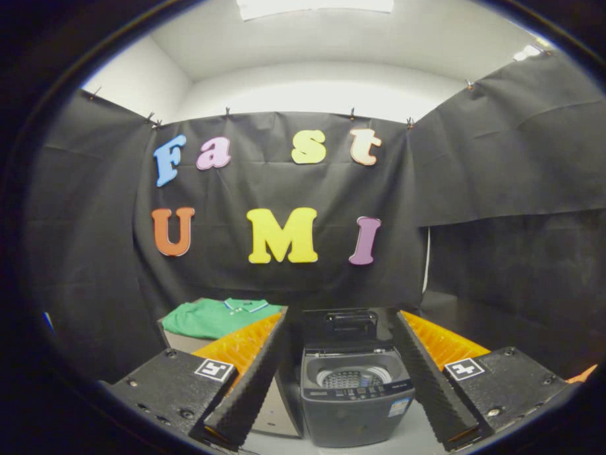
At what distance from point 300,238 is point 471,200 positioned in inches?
32.04

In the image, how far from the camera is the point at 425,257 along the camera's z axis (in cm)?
99.4

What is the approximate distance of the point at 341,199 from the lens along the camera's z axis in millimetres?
1092

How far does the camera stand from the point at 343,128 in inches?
44.43

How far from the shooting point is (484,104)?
17.73 inches

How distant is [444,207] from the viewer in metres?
0.781

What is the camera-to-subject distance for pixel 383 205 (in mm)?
1100

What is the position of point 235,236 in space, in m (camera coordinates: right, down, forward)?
(-0.359, 0.048, 1.076)

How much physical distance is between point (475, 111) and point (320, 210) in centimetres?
94.4

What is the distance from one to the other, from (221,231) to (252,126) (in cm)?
71.8

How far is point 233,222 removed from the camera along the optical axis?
1.078 metres

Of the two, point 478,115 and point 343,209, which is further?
point 343,209

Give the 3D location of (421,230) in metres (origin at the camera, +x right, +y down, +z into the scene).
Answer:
(0.628, 0.017, 1.016)

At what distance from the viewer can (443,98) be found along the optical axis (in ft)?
3.457

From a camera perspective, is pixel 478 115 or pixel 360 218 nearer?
pixel 478 115

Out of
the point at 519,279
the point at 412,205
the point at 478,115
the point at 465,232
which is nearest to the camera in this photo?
the point at 519,279

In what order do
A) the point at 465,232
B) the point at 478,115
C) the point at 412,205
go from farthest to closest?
the point at 412,205, the point at 465,232, the point at 478,115

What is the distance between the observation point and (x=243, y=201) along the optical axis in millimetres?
1087

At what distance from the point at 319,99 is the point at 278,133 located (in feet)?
1.318

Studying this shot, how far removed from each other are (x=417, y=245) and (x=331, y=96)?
120.8 centimetres

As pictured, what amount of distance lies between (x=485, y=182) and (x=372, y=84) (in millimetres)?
1195

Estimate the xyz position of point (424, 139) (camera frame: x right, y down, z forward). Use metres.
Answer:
(0.629, -0.563, 0.922)

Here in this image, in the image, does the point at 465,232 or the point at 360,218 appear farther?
the point at 360,218
